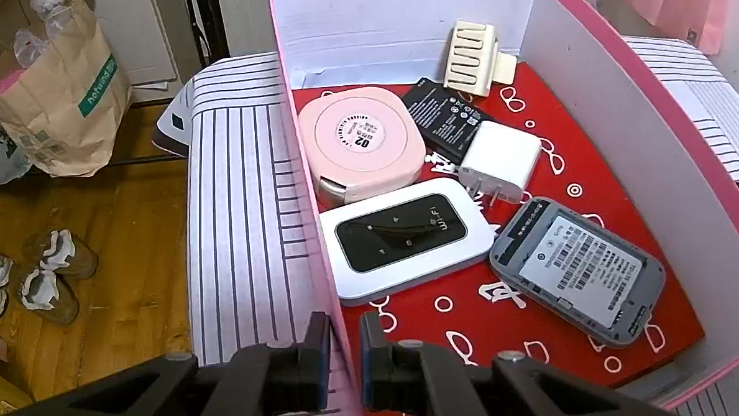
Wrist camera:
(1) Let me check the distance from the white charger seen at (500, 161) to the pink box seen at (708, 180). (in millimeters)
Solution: The 3D distance between the white charger seen at (500, 161) and the pink box seen at (708, 180) comes to 128 millimeters.
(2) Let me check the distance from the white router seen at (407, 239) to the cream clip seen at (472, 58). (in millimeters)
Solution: The 3D distance between the white router seen at (407, 239) and the cream clip seen at (472, 58) comes to 147 millimeters.
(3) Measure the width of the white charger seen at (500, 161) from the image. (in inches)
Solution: The real width of the white charger seen at (500, 161) is roughly 1.7 inches.
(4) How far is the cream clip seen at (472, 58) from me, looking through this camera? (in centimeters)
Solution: The range from the camera to the cream clip seen at (472, 58) is 30.8 centimeters.
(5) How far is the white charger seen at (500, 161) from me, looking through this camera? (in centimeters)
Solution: Relative to the camera, the white charger seen at (500, 161) sits at a depth of 27.2 centimeters.
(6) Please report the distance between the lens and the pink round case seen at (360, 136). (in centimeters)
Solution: Relative to the camera, the pink round case seen at (360, 136) sits at a depth of 27.8 centimeters.
